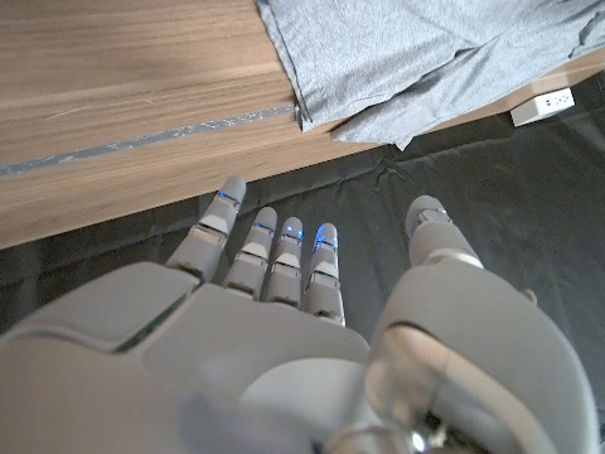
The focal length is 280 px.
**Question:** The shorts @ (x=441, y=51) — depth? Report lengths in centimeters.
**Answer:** 29.8

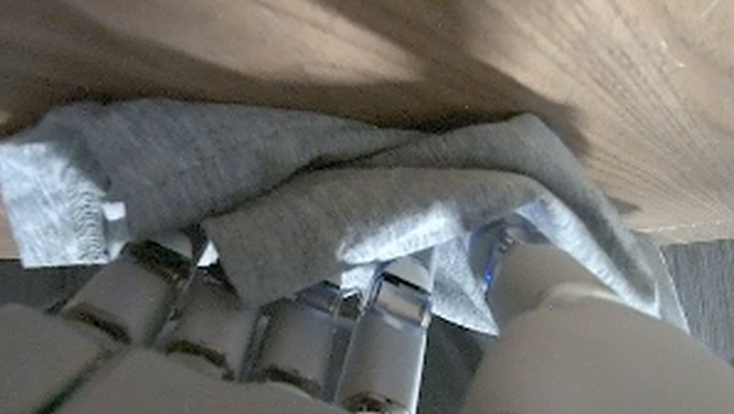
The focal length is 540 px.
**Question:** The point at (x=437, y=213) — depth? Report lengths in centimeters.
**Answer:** 10.8

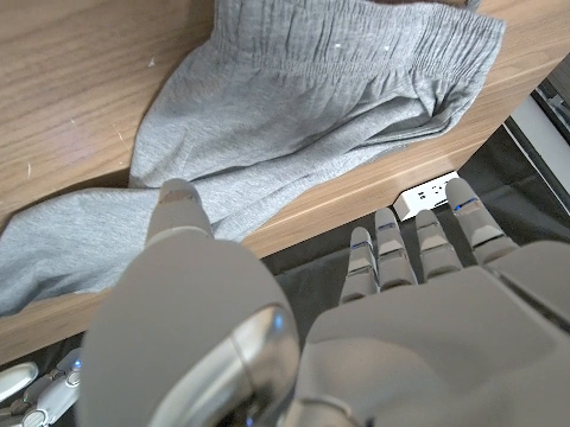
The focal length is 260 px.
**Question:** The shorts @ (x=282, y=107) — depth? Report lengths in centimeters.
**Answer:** 18.4

